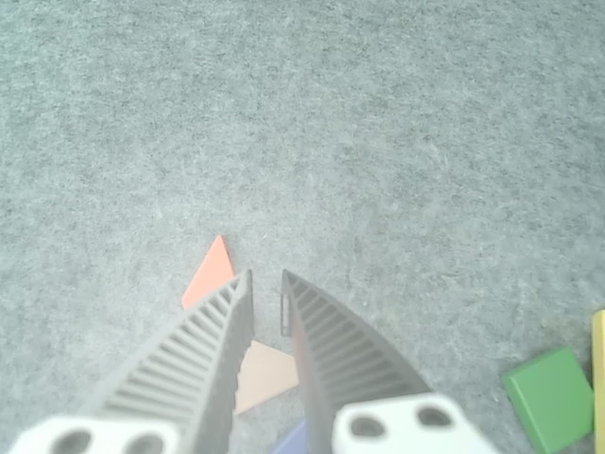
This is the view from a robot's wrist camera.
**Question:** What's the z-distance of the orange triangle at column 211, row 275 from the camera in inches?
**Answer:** 7.4 inches.

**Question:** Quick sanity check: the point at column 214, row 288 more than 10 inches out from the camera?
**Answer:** No.

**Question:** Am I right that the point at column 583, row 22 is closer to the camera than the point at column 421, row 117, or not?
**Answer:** No.

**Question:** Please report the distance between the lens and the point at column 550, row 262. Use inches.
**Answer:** 8.8 inches.

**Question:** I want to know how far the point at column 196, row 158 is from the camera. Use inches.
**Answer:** 8.7 inches.

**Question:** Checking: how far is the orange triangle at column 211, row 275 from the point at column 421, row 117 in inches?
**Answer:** 6.0 inches.

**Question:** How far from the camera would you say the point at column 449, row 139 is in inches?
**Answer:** 9.7 inches.

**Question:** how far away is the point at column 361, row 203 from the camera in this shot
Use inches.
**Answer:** 8.8 inches.

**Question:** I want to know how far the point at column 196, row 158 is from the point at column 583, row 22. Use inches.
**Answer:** 11.4 inches.

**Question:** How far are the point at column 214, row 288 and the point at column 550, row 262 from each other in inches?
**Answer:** 6.8 inches.

